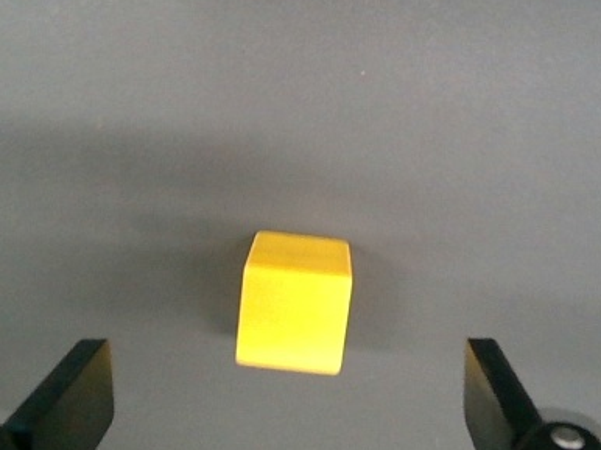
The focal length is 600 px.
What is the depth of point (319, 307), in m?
0.27
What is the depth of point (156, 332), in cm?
32.8
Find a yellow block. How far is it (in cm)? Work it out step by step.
Position in the image: (299, 276)
Edges: (287, 370), (302, 235)
Size in pixels = sqrt((302 - 287)**2 + (370 - 235)**2) = 136 px
True size ~ 6.5 cm
Distance from the camera = focal length * true size / size in pixels = 600 * 6.5 / 136 = 28.7 cm
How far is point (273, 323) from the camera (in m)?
0.27
